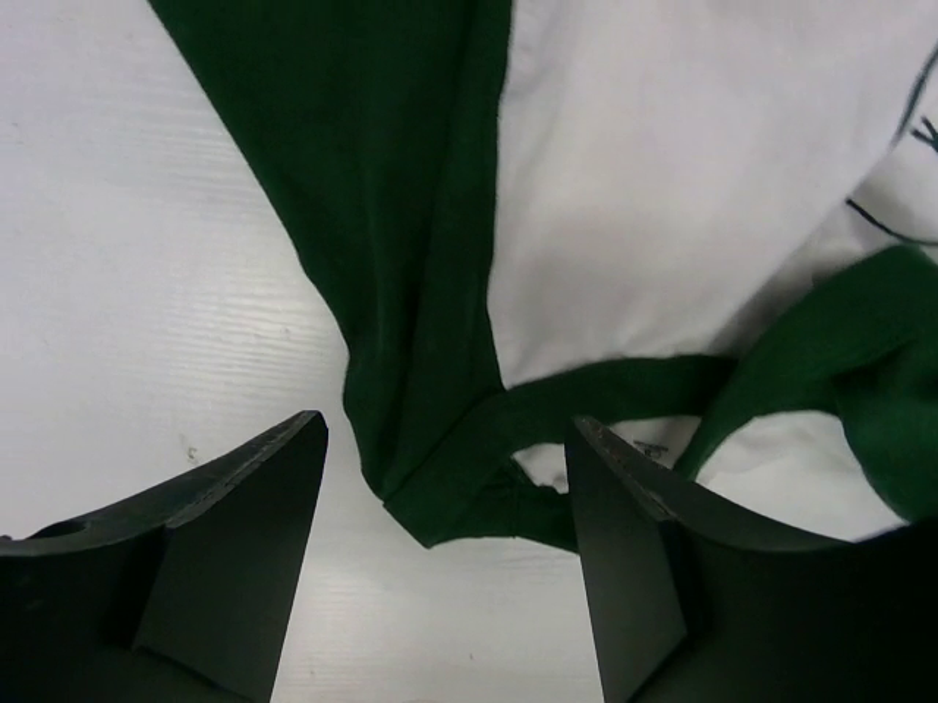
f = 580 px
<question>Is the t-shirt at (647,216) positioned less than 6.1 centimetres from the arm's fingertips?
a: Yes b: No</question>
<answer>b: No</answer>
